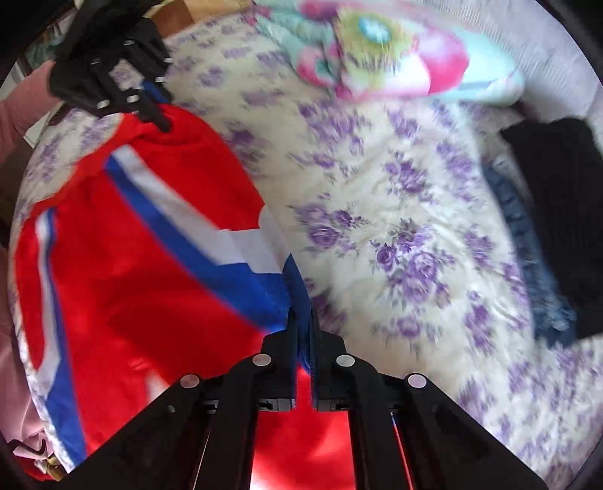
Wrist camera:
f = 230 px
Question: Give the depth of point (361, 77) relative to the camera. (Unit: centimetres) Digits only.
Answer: 19.0

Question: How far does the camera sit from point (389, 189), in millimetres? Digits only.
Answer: 190

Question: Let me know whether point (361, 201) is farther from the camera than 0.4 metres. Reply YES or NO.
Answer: NO

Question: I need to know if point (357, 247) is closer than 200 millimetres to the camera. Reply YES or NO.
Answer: YES

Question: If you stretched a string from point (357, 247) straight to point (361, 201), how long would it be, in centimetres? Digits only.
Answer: 4.1

